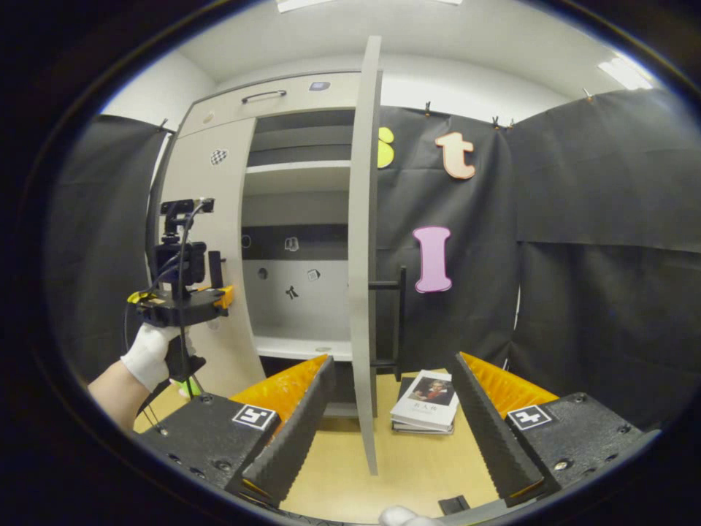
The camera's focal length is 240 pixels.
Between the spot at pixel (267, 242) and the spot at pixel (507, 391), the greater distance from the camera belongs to the spot at pixel (267, 242).
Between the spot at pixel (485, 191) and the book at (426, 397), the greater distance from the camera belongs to the spot at pixel (485, 191).
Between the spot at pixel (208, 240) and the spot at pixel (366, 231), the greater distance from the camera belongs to the spot at pixel (208, 240).
